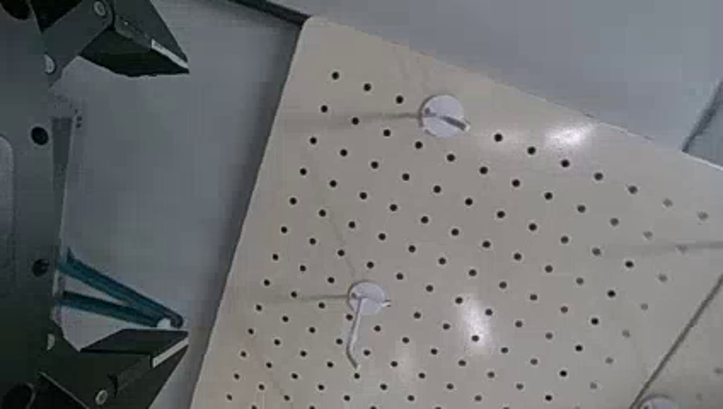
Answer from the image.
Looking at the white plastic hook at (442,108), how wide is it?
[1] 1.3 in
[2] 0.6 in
[1] 1.3 in
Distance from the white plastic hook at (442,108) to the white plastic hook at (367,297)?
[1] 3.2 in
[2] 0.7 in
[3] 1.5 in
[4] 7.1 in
[4] 7.1 in
